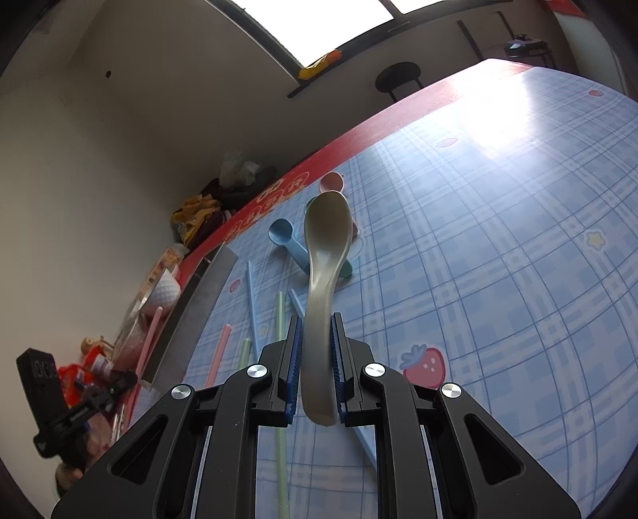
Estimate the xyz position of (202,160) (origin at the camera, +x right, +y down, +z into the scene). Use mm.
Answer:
(-681, -638, 1295)

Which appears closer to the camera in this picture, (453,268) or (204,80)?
(453,268)

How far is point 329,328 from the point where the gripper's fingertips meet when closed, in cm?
1.9

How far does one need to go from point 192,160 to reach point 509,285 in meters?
1.608

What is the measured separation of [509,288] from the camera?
4.12 inches

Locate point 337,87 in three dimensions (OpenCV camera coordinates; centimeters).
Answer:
(11.3, -88.4, 99.1)

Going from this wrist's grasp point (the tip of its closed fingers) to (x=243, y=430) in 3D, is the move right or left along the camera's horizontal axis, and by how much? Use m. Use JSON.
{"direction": "left", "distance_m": 0.020}

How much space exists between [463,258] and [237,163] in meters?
1.196

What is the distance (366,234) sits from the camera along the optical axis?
0.227m

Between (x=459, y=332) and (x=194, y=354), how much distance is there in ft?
1.081

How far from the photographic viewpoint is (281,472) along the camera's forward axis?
11.4 cm

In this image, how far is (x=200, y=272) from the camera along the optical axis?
1.469 ft

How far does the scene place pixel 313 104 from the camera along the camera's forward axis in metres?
1.063

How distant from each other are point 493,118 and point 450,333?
270mm

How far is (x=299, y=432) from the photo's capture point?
0.134 m

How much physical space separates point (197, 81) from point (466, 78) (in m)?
1.324

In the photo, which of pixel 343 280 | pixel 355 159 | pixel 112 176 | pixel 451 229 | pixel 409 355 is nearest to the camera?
pixel 409 355

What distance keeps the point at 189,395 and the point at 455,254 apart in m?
0.164

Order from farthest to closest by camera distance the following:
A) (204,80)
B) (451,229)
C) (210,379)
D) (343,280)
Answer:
(204,80) > (210,379) > (343,280) > (451,229)

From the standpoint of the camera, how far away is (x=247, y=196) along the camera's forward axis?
3.653 ft

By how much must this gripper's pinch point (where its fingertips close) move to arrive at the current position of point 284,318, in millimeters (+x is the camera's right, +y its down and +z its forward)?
(-29, 12, 94)

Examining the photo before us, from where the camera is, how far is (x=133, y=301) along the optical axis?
0.775m

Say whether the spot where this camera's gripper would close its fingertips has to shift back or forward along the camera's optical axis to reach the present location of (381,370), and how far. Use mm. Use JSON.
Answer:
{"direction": "back", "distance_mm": 52}

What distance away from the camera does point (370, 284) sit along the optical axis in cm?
18.2

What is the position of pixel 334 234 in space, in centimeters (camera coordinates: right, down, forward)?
(1.3, -1.9, 15.5)

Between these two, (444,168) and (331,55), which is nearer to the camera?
(444,168)

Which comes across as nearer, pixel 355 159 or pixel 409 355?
pixel 409 355
